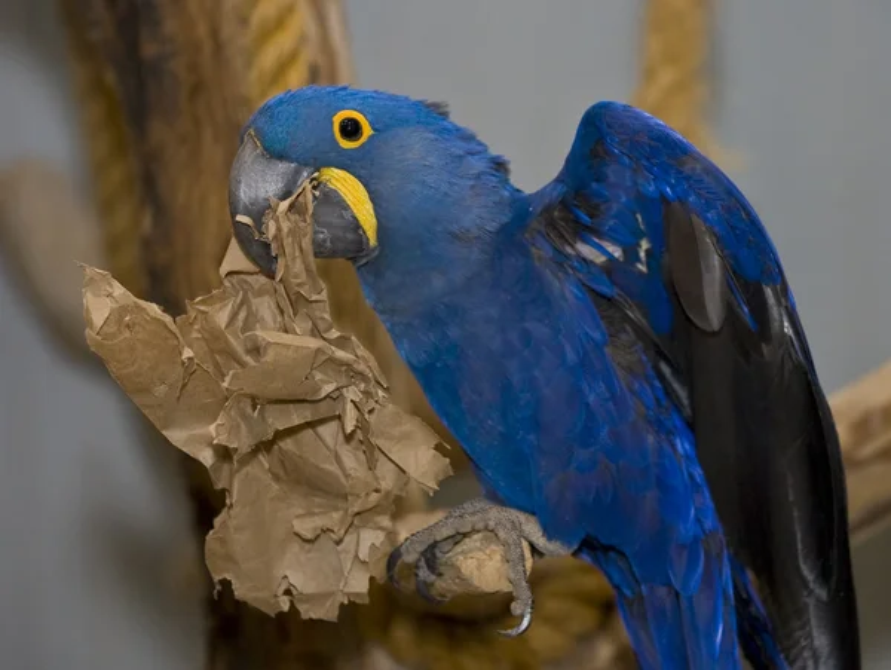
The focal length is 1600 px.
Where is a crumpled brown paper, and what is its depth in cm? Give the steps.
Pixel: (273, 422)
Opposite edges: (202, 297), (366, 600)
Size in the image = √((366 − 202)² + (600 − 297)²) = 345 px
Real size ≈ 19.0 cm
Distance = focal length × real size ÷ size in the image = 1600 × 19.0 ÷ 345 = 88.1 cm
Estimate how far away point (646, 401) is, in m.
0.929
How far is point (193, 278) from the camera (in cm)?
114.9
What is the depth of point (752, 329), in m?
0.912
